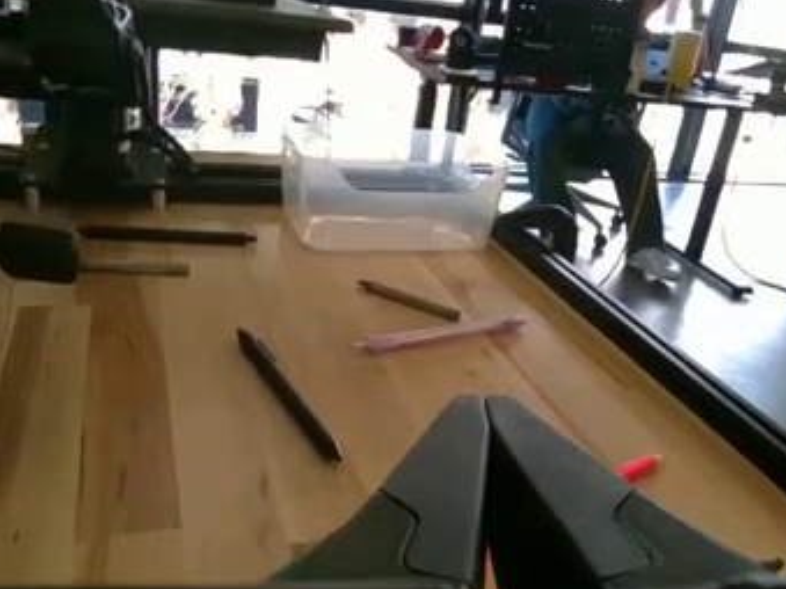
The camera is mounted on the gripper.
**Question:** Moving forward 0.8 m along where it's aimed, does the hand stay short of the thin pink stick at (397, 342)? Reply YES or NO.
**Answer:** NO

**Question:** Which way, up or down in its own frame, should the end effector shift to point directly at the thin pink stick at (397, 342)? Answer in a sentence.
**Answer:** Shift down.

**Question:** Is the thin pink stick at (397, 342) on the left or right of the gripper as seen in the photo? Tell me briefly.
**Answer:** Left for the thin pink stick at (397, 342).

